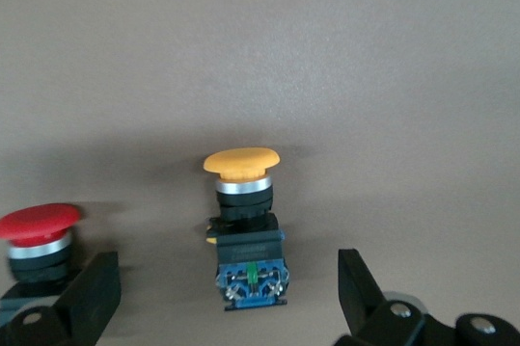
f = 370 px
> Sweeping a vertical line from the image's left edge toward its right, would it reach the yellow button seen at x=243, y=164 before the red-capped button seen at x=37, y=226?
no
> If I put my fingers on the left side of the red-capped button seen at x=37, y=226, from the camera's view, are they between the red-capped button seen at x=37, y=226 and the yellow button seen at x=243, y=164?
no
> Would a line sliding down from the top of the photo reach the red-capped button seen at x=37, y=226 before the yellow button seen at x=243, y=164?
no
